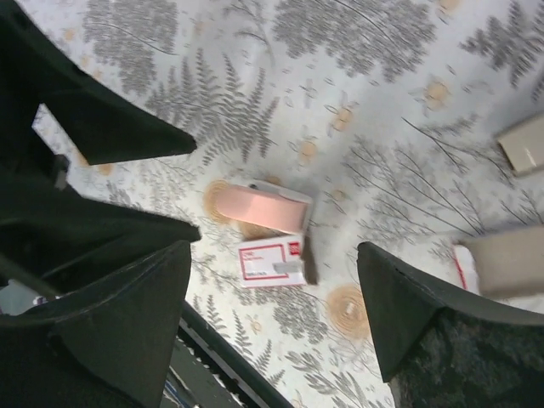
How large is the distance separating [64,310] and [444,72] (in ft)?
0.75

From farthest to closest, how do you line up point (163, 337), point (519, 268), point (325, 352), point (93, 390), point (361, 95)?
point (325, 352) > point (361, 95) > point (519, 268) > point (163, 337) > point (93, 390)

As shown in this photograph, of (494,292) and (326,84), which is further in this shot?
(326,84)

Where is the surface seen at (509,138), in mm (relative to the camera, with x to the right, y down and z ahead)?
(122, -36, 171)

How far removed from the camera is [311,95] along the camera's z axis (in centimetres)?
25.0

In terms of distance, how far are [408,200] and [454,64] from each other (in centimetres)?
8.8

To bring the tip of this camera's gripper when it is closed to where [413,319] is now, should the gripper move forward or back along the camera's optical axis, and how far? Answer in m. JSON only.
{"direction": "back", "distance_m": 0.061}

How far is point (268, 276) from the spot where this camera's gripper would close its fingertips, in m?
0.13

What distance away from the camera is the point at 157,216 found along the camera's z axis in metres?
0.17

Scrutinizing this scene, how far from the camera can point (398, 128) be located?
0.22 metres

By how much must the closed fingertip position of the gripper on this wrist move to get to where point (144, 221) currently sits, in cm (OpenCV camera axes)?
(-6.4, -1.2, 1.5)

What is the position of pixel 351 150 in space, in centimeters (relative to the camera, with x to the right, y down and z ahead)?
(5.5, -4.2, 23.9)

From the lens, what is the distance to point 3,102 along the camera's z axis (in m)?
0.16

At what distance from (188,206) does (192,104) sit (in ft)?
0.32

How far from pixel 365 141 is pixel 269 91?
0.09m

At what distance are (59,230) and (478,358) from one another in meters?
0.16

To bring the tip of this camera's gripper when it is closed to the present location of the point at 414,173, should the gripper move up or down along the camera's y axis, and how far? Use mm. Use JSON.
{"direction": "up", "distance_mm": 41}

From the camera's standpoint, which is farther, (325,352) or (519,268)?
(325,352)

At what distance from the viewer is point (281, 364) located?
0.944 feet

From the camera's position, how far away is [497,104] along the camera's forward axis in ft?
0.63

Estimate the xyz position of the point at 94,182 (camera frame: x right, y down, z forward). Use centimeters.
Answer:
(-21.8, -3.1, 40.0)

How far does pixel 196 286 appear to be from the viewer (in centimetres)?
33.0

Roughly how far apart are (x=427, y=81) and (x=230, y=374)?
12.11 inches

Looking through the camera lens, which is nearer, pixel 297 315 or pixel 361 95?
pixel 361 95

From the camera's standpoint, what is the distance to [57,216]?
0.455 feet

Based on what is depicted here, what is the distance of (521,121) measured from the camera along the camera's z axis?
7.39 inches

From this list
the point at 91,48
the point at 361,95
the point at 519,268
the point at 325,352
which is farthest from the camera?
the point at 91,48
